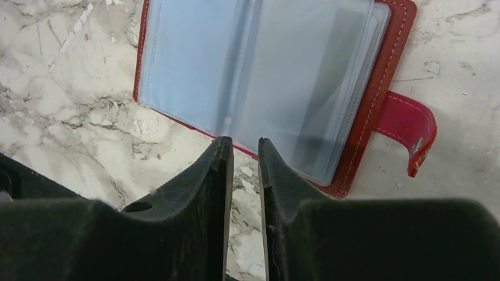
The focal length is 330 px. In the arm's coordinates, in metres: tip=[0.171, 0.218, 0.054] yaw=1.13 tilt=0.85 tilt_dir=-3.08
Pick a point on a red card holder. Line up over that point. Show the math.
Red card holder: pixel (393, 116)
Spot straight below the gripper: (276, 129)
Gap right in the picture ≈ 0.059 m
Gap up in the picture ≈ 0.011 m
Picture right, in the arm's axes = (cos(yaw), sin(yaw)) = (cos(1.13), sin(1.13)) = (0.427, 0.904)
Picture up, in the arm's axes = (-sin(yaw), cos(yaw)) = (-0.904, 0.427)
Move = gap right × picture right + gap up × picture up = 0.059 × (0.427, 0.904) + 0.011 × (-0.904, 0.427) = (0.015, 0.058) m
Target = tip + move = (0.171, 0.218) + (0.015, 0.058) = (0.186, 0.276) m
Distance to move = √(0.015² + 0.058²) = 0.060 m
Lined up already (within 0.02 m)? 0.060 ≥ 0.02, so no
